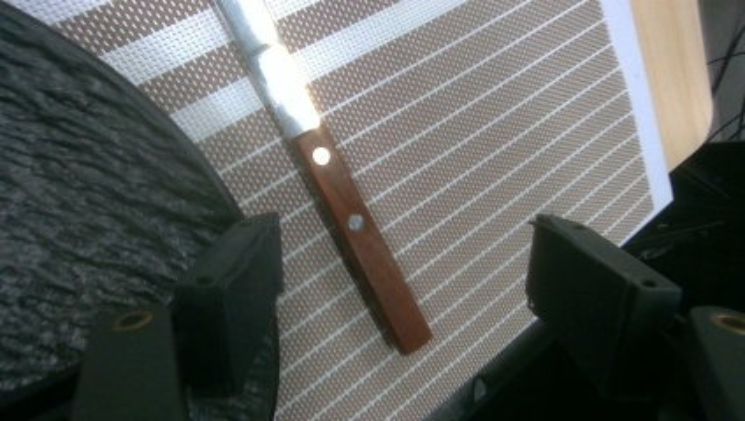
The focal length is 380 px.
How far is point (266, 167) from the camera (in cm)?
13.3
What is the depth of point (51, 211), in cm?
10.2
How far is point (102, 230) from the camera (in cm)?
10.6
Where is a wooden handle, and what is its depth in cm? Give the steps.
Pixel: (361, 241)
Endpoints: (305, 133), (416, 348)
Size in the image = √((416 − 305)² + (348 − 133)²) = 242 px
Real size ≈ 9.5 cm
Distance = focal length × real size ÷ size in the image = 380 × 9.5 ÷ 242 = 14.9 cm
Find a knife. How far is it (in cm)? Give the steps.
Pixel: (278, 81)
Endpoints: (311, 178), (344, 162)
Size in the image = √((344 − 311)² + (178 − 162)²) = 37 px
Real size ≈ 1.3 cm
Distance = focal length × real size ÷ size in the image = 380 × 1.3 ÷ 37 = 13.4 cm
